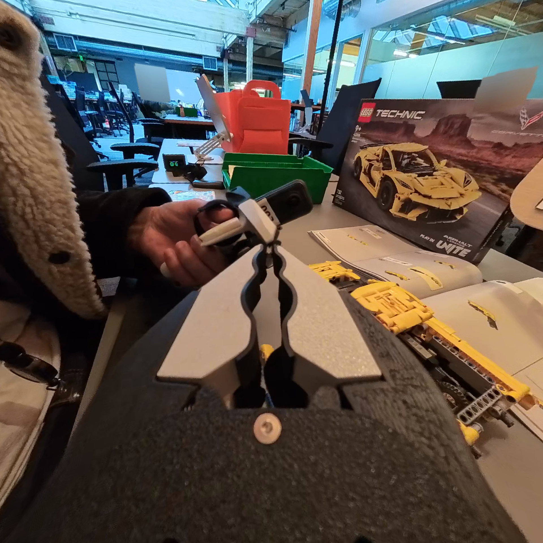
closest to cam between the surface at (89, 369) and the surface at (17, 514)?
the surface at (17, 514)

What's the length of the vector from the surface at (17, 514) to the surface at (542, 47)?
around 5.197 m

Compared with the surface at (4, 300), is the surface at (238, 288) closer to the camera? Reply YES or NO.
YES

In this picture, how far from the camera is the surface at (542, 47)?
around 2.756 m

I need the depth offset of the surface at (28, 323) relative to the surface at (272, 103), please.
around -0.750 m

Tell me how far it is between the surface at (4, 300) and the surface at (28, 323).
around 0.042 m

